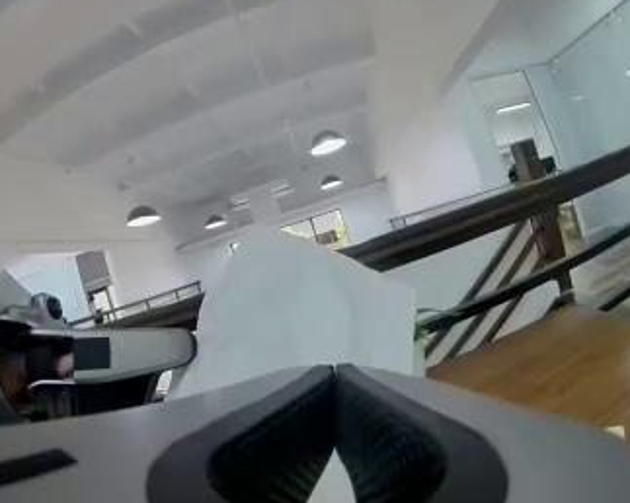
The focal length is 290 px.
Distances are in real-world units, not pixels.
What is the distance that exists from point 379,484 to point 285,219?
19.194 feet

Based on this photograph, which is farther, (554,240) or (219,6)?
(219,6)

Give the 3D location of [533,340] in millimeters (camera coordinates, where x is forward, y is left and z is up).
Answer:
(482, -419, -181)

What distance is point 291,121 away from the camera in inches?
192.56

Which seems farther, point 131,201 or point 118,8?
point 131,201

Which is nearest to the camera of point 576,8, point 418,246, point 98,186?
point 418,246

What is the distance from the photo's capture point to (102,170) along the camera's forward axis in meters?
4.518

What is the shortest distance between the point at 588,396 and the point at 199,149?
5.596 metres

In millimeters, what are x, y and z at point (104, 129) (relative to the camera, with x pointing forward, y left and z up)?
(3663, 3136, 1728)

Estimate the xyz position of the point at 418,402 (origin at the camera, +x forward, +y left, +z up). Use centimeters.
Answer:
(7.6, -2.8, -4.3)

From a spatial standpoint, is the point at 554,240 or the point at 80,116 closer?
the point at 554,240

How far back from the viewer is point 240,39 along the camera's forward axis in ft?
9.865

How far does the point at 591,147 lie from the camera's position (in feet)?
8.785

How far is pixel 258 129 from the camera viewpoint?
4.858 metres

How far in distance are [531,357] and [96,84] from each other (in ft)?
14.847

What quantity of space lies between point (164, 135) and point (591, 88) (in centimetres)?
602.0

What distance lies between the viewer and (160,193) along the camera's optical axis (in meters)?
5.582

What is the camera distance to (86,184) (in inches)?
180.19

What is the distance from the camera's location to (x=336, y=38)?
332.3cm

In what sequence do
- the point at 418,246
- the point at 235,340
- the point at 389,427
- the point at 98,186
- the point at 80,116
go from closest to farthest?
the point at 389,427
the point at 235,340
the point at 418,246
the point at 80,116
the point at 98,186

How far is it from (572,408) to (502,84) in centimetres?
428.1

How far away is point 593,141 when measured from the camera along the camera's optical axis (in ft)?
8.567

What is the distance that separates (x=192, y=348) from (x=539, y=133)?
448.3 cm
